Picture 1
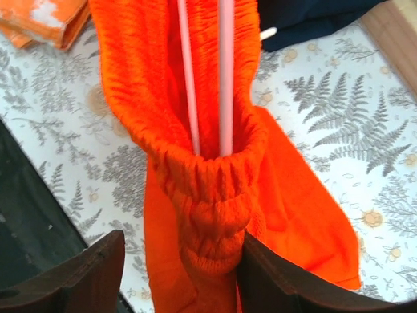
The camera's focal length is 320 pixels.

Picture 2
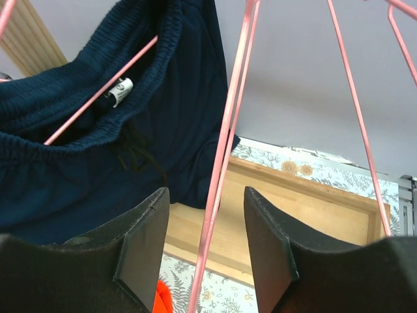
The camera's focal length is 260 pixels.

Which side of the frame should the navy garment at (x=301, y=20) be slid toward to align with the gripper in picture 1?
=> left
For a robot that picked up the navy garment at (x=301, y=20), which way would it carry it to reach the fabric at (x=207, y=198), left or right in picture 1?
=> left
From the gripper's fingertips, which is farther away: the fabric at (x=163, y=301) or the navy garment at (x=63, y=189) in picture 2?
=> the fabric
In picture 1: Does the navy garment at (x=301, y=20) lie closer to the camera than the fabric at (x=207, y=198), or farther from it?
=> farther
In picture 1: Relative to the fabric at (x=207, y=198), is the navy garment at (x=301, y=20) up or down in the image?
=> up
